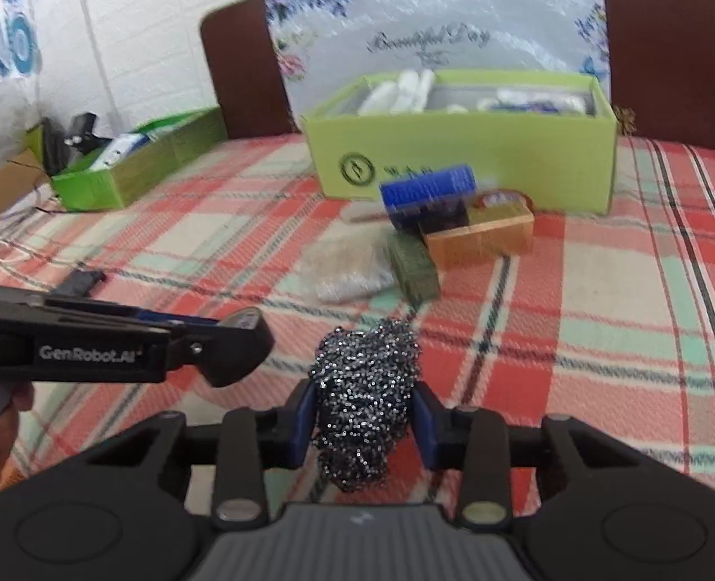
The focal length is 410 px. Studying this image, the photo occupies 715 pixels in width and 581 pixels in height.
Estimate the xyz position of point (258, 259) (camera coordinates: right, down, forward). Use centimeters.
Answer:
(-8.6, -2.7, 35.6)

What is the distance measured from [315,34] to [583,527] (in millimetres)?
644

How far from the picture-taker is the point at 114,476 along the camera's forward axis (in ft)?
0.190

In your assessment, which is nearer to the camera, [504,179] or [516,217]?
[516,217]

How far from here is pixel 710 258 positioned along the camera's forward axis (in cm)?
24.1

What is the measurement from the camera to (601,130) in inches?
10.30

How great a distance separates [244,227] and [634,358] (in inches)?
14.06

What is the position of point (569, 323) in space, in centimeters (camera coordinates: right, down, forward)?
(12.8, 2.0, 23.0)

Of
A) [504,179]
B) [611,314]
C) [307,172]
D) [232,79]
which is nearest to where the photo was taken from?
[611,314]

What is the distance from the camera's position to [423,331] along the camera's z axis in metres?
0.249

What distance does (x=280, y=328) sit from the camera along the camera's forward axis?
27.5cm

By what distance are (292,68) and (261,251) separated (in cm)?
38.1

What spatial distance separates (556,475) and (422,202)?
18.9cm

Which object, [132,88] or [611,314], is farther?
[132,88]

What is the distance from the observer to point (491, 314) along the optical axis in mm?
249

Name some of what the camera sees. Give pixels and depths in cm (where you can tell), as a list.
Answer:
- blue box (431, 188): 23.4 cm
- orange box (482, 239): 27.9 cm
- steel wool scourer (363, 391): 12.7 cm
- clear bag (346, 267)
- light green open box (473, 154): 32.3 cm
- dark wooden headboard (670, 47): 33.8 cm

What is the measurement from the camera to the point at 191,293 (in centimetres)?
33.3

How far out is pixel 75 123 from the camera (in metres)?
0.759
